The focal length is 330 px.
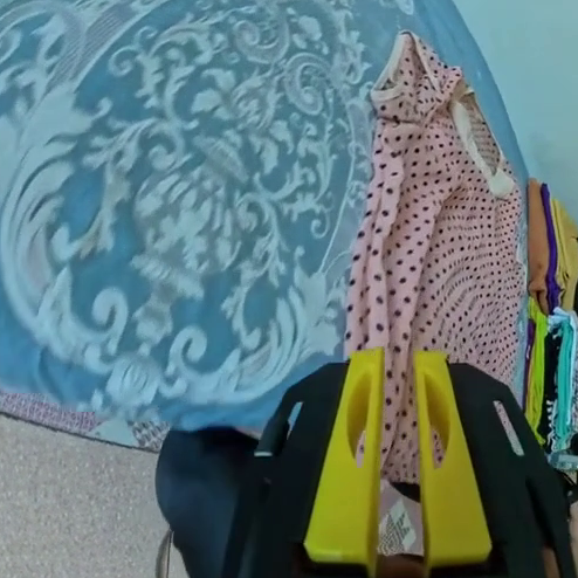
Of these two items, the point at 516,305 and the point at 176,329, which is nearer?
the point at 176,329

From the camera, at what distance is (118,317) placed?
238mm

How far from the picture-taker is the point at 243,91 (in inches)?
13.36

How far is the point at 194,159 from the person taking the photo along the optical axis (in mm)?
297

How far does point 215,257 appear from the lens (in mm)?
296

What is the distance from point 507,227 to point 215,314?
0.977m

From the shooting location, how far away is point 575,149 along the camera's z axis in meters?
1.095

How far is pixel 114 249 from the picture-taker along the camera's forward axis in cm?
24.3

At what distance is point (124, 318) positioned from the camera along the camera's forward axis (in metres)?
0.240

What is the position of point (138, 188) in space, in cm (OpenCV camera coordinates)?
(-12.5, -8.3, 26.2)

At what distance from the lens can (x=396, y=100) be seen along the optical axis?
0.476 m

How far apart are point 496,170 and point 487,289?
0.430 m

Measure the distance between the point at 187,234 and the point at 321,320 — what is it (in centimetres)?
16.5

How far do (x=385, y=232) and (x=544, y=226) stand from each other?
1168 mm

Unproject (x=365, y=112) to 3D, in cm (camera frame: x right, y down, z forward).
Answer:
(9.9, -28.0, 48.1)

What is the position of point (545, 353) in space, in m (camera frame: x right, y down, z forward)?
(0.959, 0.210, 0.961)

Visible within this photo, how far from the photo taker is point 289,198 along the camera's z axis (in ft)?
1.193

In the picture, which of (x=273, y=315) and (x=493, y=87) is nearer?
(x=273, y=315)

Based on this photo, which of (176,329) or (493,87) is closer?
(176,329)

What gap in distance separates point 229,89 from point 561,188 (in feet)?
5.888

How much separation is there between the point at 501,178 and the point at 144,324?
103.1 centimetres
